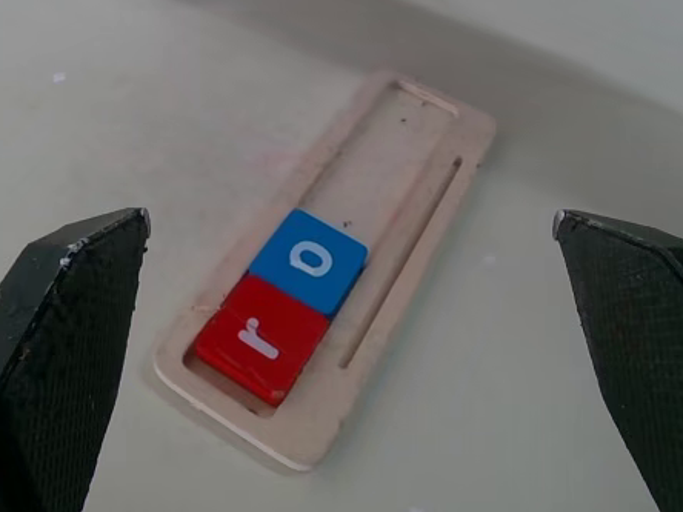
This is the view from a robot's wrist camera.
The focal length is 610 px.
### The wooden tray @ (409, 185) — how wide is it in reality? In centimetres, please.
5.9 centimetres

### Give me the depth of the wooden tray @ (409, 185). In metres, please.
0.228 metres

